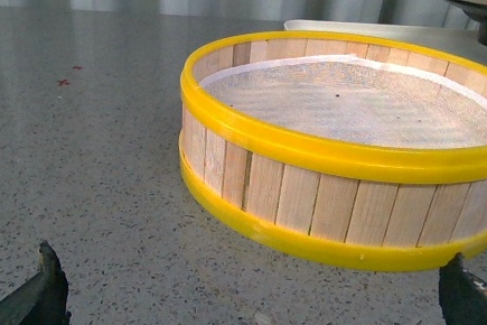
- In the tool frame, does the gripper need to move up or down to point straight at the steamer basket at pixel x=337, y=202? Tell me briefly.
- It's down in the gripper's frame.
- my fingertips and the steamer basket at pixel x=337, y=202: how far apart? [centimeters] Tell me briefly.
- It measures 11.8 centimetres.
